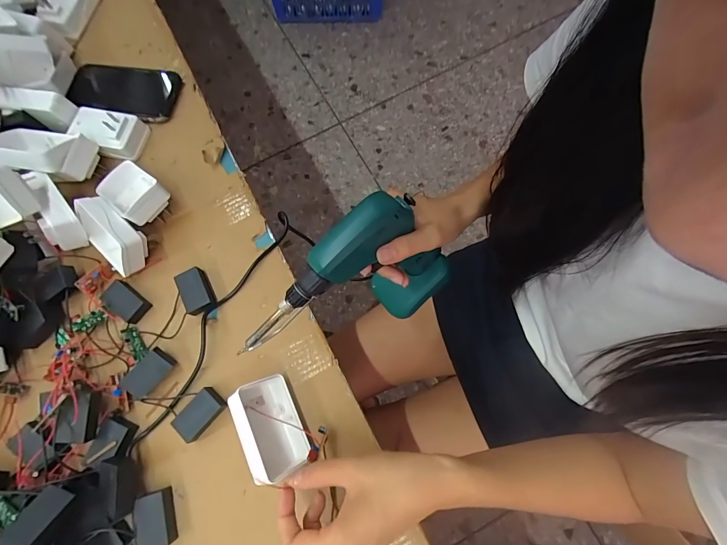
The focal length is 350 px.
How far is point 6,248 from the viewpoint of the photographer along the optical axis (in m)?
0.363

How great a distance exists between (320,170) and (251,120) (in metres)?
0.345

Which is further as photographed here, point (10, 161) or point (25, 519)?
point (10, 161)

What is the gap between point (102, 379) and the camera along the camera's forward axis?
15.26 inches

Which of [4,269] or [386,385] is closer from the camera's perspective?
[4,269]

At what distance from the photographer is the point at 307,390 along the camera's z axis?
379 millimetres

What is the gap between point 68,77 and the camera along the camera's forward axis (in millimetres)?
504

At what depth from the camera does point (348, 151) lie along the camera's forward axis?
1273mm

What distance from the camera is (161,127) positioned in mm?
478

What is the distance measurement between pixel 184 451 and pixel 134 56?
54.0cm

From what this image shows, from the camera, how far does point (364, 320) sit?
0.522 m

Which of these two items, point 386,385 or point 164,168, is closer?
point 164,168

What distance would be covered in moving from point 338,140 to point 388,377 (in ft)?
3.338

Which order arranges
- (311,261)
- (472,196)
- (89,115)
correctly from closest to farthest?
(311,261) → (472,196) → (89,115)

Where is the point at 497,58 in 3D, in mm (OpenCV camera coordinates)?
(492, -788, 1301)

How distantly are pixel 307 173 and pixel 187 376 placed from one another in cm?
99.9

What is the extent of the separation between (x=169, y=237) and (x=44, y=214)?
123mm

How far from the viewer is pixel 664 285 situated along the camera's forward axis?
22.3 cm

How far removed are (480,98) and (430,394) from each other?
115.0cm

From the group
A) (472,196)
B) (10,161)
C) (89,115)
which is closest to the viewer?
(472,196)

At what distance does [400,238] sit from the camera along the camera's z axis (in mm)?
304

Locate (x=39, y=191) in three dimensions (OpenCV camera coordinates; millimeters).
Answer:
(-362, -90, 395)

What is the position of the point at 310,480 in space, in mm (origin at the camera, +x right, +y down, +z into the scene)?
(-44, 174, 296)
